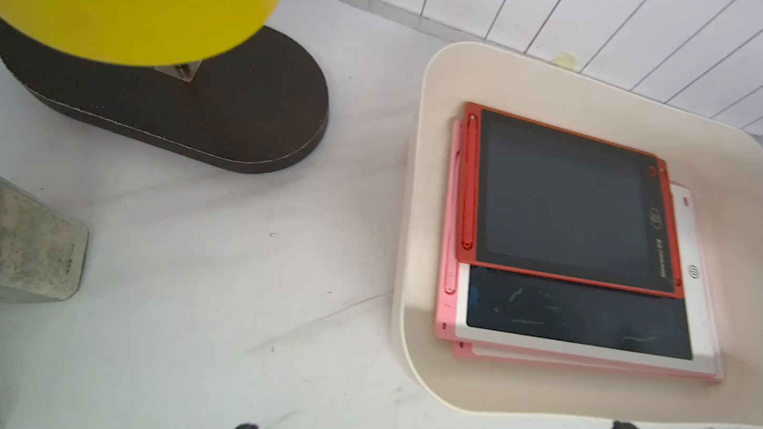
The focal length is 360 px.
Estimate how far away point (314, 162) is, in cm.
29.6
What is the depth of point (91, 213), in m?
0.239
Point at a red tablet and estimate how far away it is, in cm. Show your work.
Location: (566, 208)
Edges: (561, 279), (585, 135)
Span in the image = √((585 - 561)² + (279 - 135)²) = 146 px
Actual span ≈ 14.5 cm
Distance = focal length · actual span / span in the image = 360 · 14.5 / 146 = 35.8 cm
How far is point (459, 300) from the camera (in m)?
0.283
